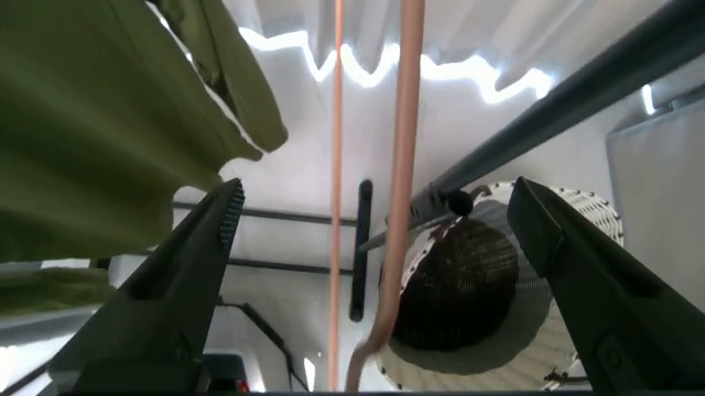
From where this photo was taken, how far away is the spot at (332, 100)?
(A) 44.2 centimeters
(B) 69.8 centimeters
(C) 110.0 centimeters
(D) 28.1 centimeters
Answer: C
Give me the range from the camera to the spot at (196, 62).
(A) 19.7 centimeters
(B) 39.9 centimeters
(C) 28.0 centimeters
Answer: B
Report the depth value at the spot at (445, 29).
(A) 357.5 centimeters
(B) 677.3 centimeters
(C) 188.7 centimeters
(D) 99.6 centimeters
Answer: D
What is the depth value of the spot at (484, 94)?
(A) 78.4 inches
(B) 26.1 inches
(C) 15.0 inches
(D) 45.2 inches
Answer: D
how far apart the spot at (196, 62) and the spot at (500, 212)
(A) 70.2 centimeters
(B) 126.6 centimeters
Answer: A
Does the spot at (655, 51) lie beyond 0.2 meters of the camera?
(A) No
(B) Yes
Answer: A
